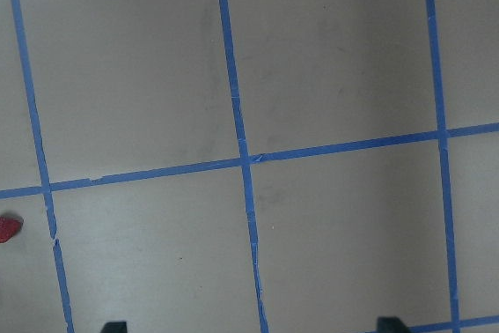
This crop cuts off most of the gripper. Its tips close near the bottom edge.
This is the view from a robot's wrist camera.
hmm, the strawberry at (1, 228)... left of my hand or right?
Left.
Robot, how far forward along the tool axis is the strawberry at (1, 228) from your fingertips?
~314 mm.
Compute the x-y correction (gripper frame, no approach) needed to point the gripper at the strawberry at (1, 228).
Left 271 mm / down 30 mm.
